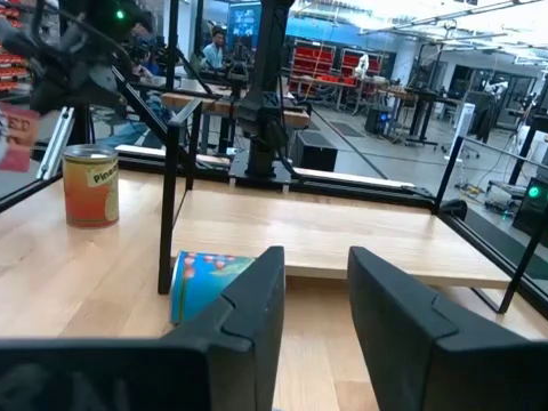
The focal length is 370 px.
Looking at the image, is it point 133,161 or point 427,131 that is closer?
point 133,161

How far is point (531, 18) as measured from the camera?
11.684 feet

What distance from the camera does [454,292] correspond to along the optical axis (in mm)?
478

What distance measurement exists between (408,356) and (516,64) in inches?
183.89

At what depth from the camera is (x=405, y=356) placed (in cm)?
6.8

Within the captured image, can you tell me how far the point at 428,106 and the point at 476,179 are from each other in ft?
3.321

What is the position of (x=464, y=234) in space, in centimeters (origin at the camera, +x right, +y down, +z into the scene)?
(33.6, 5.1, 64.4)

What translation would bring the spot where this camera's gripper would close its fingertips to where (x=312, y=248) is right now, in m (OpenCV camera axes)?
(0.031, 0.032, 0.333)

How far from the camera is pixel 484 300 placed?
468 millimetres

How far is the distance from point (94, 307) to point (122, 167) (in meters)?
0.441

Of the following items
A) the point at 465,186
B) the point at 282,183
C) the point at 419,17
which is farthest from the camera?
the point at 419,17

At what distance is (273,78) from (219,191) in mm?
230

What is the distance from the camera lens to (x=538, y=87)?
3.579m

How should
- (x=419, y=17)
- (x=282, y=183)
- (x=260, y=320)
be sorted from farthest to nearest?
1. (x=419, y=17)
2. (x=282, y=183)
3. (x=260, y=320)

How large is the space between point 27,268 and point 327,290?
0.329 m

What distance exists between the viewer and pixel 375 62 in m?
4.093

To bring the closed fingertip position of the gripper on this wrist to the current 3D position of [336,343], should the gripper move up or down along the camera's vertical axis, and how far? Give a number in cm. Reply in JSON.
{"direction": "down", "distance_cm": 11.4}

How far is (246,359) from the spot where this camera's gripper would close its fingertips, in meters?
0.061

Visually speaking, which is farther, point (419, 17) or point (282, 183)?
point (419, 17)

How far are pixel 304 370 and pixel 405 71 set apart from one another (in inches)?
171.94

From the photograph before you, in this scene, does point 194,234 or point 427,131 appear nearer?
point 194,234

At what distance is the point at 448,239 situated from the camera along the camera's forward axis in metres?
0.523

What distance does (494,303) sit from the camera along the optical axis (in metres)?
0.464

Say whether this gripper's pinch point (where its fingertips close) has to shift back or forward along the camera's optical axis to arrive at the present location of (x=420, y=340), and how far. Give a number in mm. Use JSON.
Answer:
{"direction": "back", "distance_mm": 47}

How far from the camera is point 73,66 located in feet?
1.577

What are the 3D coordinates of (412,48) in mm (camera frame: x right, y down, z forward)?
(1520, -1717, 4014)

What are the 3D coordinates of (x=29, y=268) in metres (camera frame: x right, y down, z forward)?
(-0.261, 0.068, 0.403)
